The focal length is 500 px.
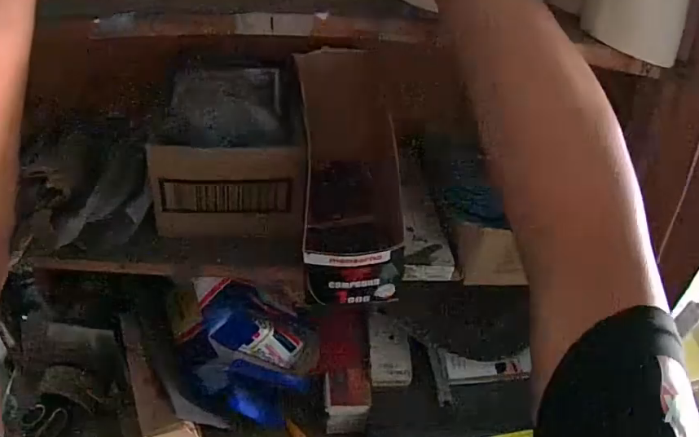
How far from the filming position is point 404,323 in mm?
631

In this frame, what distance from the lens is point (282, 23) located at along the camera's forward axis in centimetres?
32.1

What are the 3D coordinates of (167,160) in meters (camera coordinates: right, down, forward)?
(-0.164, -0.053, 0.432)

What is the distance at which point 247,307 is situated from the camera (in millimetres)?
557

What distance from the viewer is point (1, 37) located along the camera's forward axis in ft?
0.664

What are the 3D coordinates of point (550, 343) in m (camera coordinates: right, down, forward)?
(0.112, 0.065, 0.249)

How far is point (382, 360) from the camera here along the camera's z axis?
605 mm

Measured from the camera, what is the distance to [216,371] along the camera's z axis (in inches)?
20.86

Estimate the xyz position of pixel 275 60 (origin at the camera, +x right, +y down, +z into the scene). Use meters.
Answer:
(-0.071, -0.160, 0.489)

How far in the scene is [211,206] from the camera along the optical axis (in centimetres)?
46.6

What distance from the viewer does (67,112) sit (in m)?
0.466

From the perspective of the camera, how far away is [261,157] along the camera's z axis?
1.513 feet
